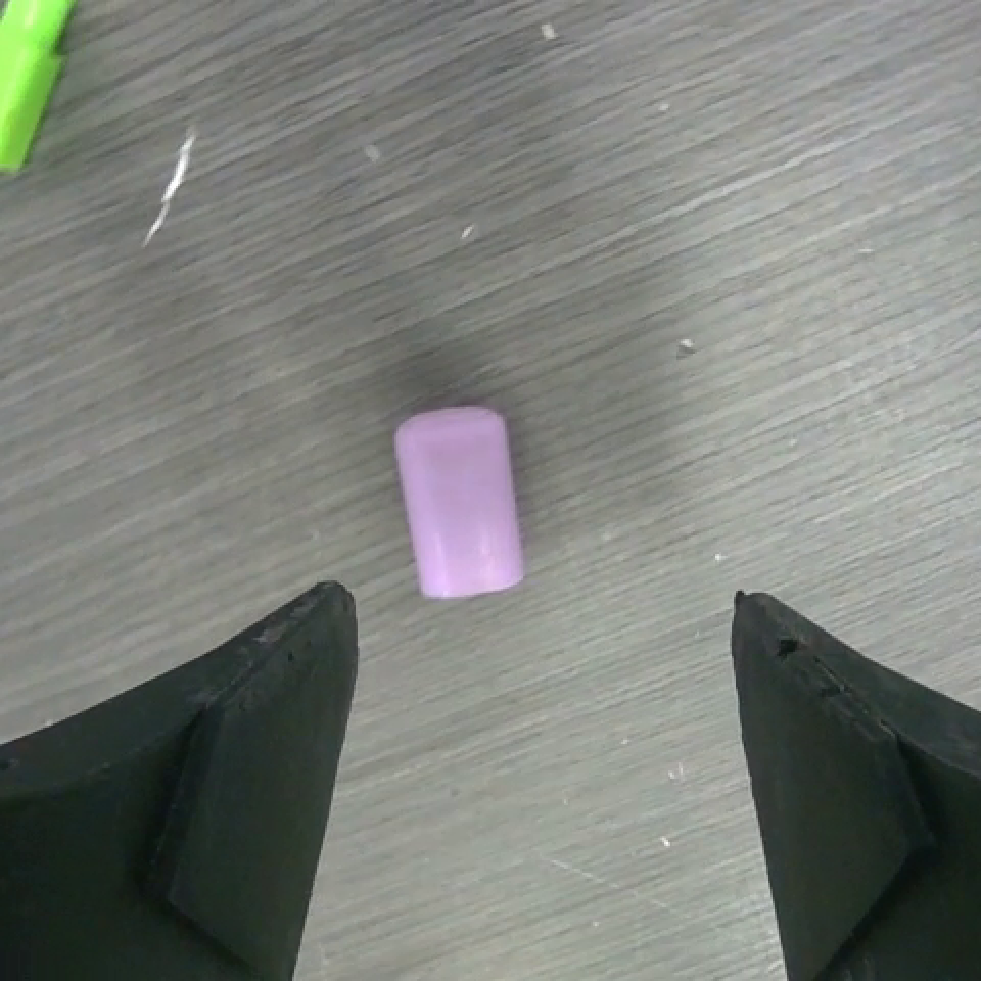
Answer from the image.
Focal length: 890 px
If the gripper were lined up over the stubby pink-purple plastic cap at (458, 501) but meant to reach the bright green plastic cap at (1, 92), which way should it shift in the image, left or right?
left
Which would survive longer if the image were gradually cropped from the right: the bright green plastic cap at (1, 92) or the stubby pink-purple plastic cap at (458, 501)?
the bright green plastic cap
